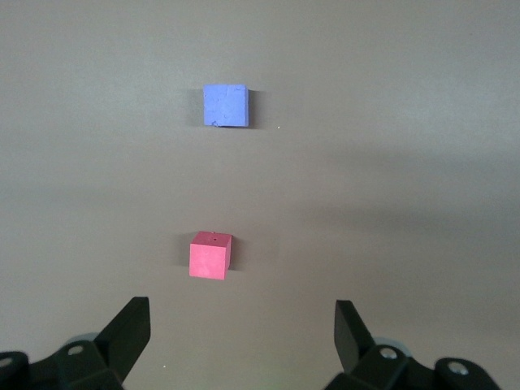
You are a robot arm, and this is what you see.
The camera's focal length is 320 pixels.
Euclidean distance to the pinkish-red cube located at (210, 254) from fingertips = 36.3 cm
the purple-blue cube located at (224, 106) left-right relation to gripper = left
approach-axis distance from the fingertips to the purple-blue cube located at (224, 106) = 31.4 cm
Up/down (gripper camera) from the gripper's centerline to the purple-blue cube located at (224, 106) = up
